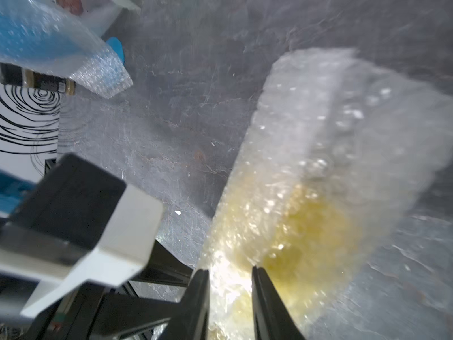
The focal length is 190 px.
Distance the end effector must still advance to come level with the bubble wrap at pixel (27, 33)?
Options: 19.4 centimeters | 33.7 centimeters
Answer: 19.4 centimeters
Give me the in-plane correction for aiming the gripper at the bubble wrap at pixel (27, 33).
Options: 23.5 centimeters to the right; 12.1 centimeters down | 23.5 centimeters to the right; 12.1 centimeters up | 23.5 centimeters to the left; 12.1 centimeters down | 23.5 centimeters to the left; 12.1 centimeters up
Answer: 23.5 centimeters to the left; 12.1 centimeters up
